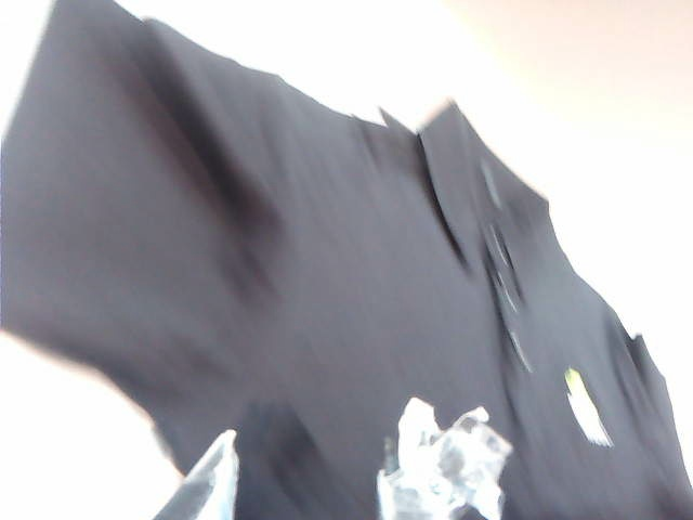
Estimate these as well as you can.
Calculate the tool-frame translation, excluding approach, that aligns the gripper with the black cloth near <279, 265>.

left by 0.030 m; down by 0.040 m

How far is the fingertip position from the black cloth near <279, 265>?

0.154 m

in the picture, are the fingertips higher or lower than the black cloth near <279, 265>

lower

